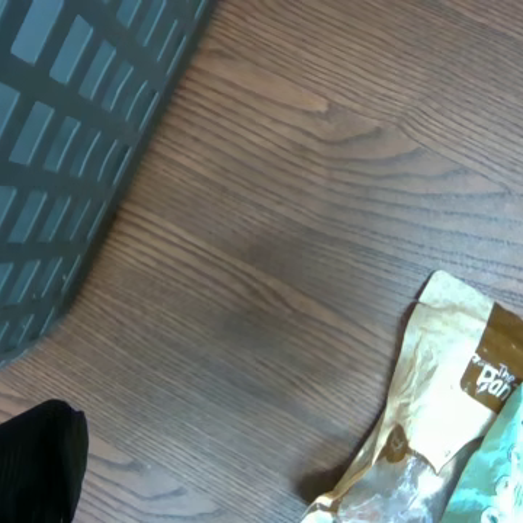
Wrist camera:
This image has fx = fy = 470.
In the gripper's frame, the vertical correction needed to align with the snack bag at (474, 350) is 10.3 centimetres down.
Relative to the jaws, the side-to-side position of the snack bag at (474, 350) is 10.5 centimetres right.
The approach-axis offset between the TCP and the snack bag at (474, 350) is 16.6 centimetres.
